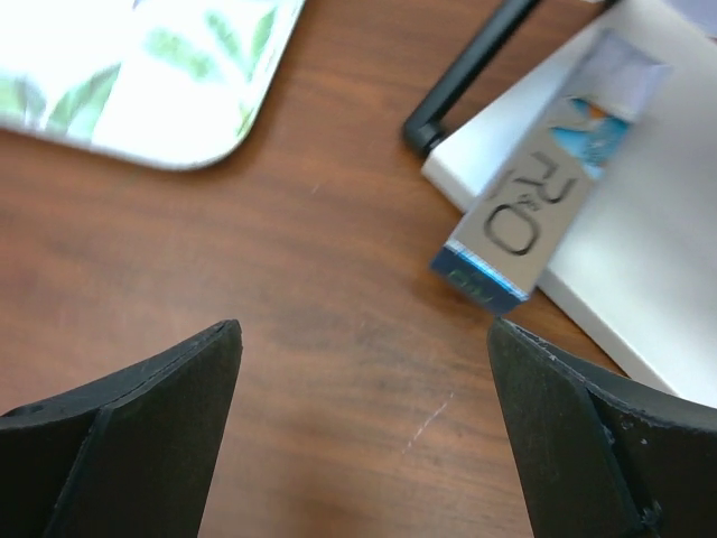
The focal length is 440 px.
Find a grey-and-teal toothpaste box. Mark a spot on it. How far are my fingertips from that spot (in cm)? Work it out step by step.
Where the fingertips would meet: at (363, 329), depth ≈ 14.9 cm
Grey-and-teal toothpaste box: at (494, 257), depth ≈ 21.1 cm
Forward = object depth − fingertip depth = 21.1 − 14.9 = 6.2 cm
Right of the fingertips ≈ 6.2 cm
Down from the fingertips ≈ -2.7 cm
Straight-line distance = √(forward² + right² + down²) = √(6.2² + 6.2² + (-2.7)²) = 9.2 cm
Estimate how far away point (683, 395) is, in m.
0.246
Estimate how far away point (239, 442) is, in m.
0.240
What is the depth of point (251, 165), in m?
0.289
